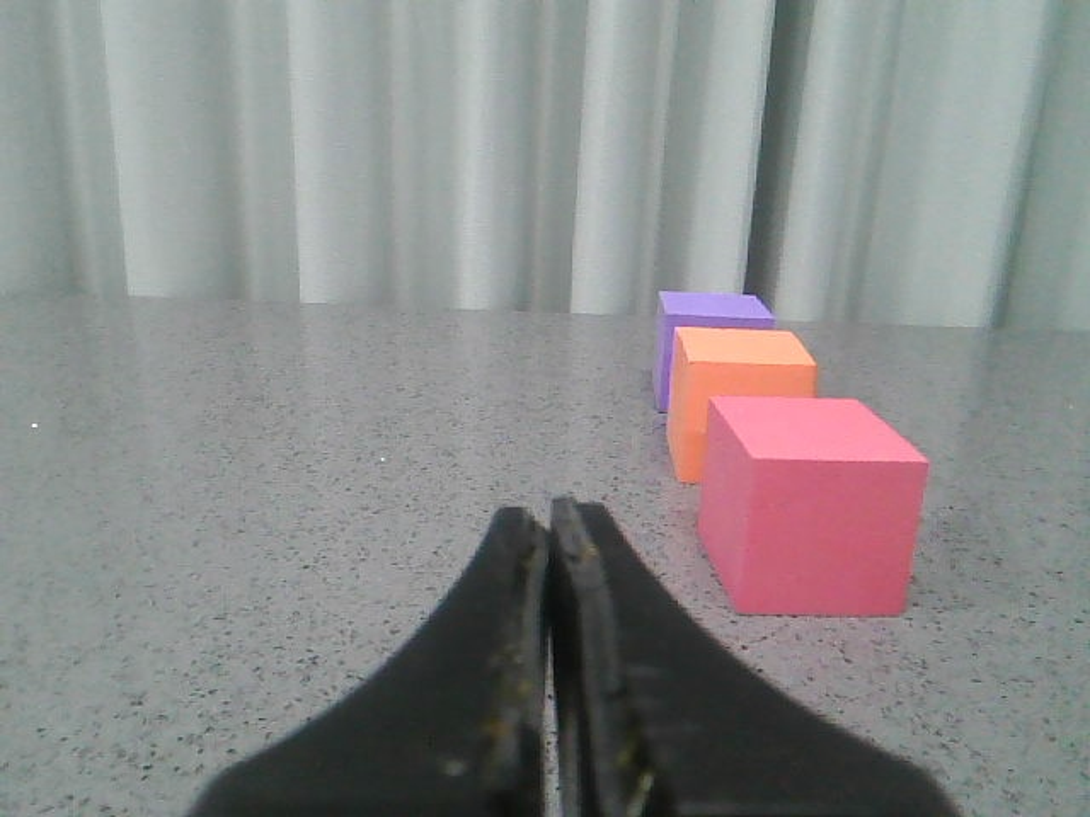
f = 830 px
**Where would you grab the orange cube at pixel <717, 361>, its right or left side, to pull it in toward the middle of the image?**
left

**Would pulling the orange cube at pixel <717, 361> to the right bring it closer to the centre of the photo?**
no

